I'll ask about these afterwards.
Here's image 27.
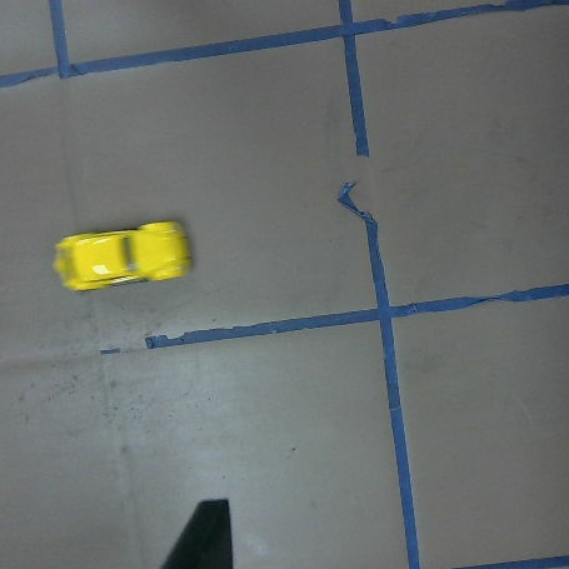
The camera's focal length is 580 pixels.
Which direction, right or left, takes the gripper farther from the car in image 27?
Right
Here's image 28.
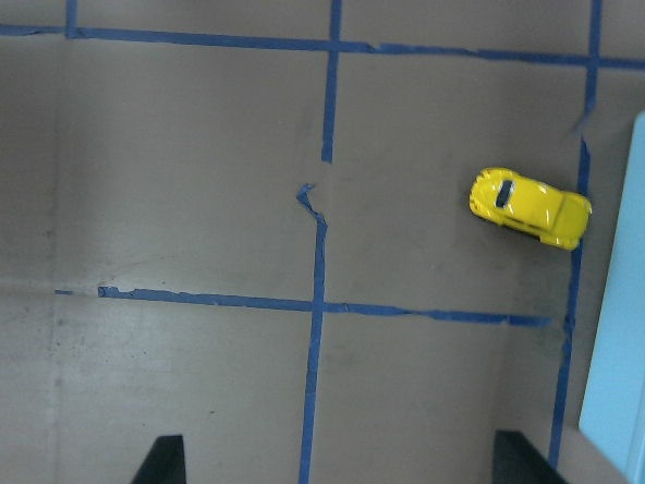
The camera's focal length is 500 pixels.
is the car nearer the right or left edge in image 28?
Right
